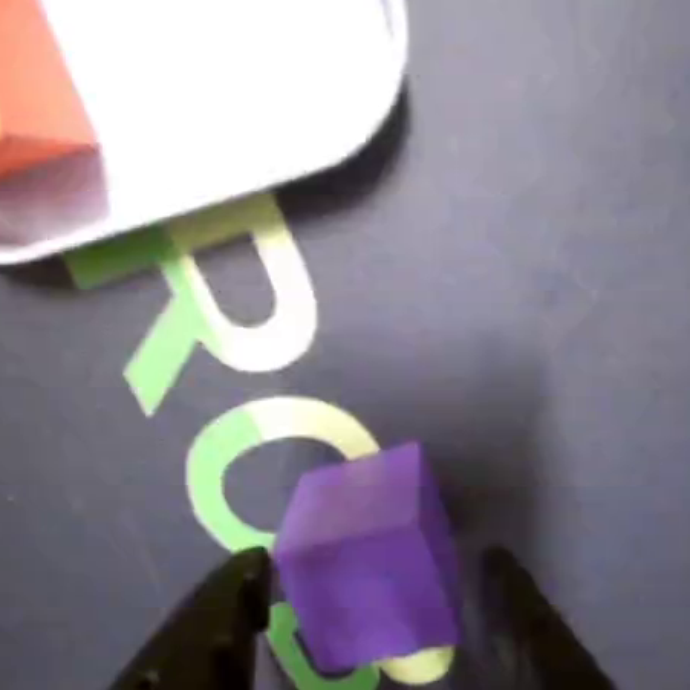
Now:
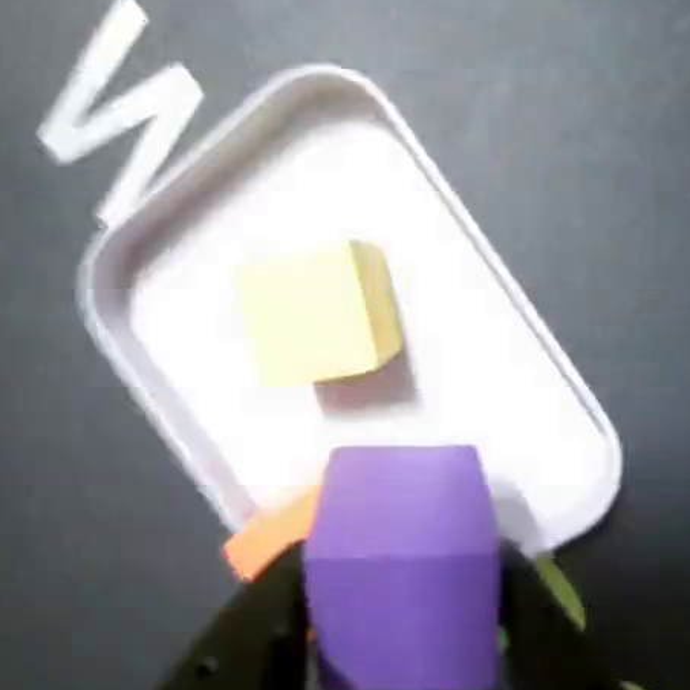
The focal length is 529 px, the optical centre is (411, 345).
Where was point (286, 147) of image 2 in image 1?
out of view
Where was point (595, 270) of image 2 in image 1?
out of view
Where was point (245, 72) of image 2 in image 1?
out of view
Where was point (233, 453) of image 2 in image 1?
out of view
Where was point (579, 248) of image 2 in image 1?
out of view
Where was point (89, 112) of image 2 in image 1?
out of view
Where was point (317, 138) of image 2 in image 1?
out of view
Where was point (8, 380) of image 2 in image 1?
out of view
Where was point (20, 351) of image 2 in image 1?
out of view
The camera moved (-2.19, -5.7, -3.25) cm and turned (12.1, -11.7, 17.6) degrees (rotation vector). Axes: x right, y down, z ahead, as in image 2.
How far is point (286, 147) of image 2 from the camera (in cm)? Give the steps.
In image 1: out of view, so can't triangulate
Estimated depth ≈ 12.4 cm
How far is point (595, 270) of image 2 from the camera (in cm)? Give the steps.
In image 1: out of view, so can't triangulate
Estimated depth ≈ 11.7 cm
